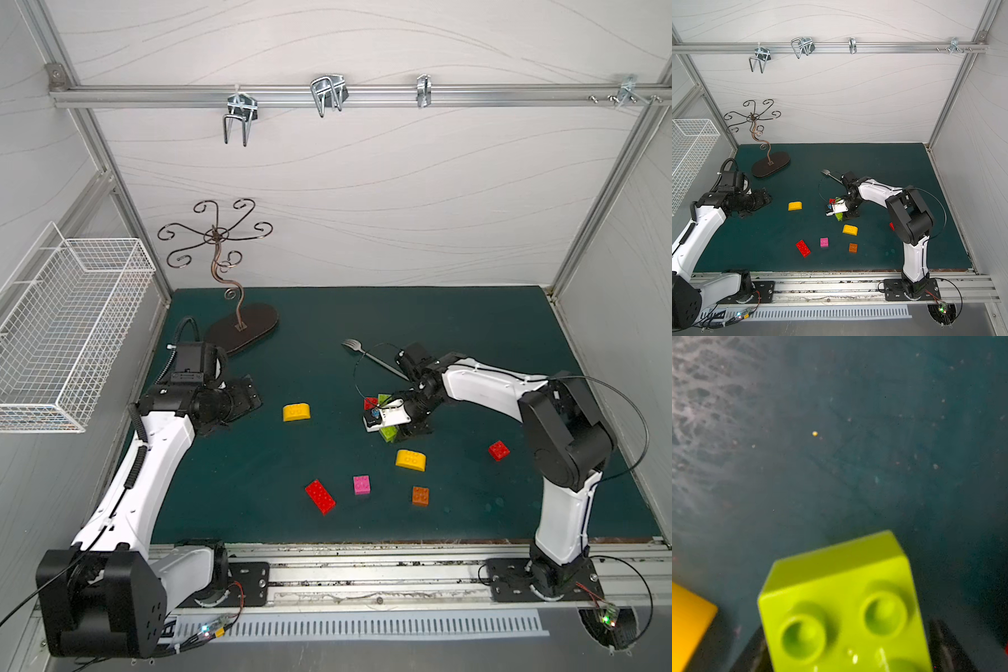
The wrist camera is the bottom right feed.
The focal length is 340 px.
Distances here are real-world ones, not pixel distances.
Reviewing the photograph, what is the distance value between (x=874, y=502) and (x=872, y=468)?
0.010 meters

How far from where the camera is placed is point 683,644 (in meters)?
0.102

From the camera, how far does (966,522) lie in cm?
11.2

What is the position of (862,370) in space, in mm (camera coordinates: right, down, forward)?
(7, -39, 102)

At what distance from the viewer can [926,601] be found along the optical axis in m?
0.116

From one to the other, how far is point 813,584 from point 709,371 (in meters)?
0.068

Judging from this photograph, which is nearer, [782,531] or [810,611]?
[810,611]

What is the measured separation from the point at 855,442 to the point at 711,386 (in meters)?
0.047

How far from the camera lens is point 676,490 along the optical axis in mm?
105

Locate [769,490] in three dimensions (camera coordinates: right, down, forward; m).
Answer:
(-0.022, -0.005, 0.107)

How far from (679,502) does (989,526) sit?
0.328 feet

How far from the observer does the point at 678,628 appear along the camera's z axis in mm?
103

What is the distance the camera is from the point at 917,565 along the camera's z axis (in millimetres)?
114

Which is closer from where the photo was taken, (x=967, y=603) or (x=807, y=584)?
(x=807, y=584)

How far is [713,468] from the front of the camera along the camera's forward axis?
104mm

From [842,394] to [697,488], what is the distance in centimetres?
5.3

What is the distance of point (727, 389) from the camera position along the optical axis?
0.100 meters

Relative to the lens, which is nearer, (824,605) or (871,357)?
(824,605)

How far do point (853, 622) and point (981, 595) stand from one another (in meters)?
0.059

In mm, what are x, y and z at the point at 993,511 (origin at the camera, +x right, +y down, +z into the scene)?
(51, 2, 112)

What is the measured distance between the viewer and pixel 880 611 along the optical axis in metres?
0.078
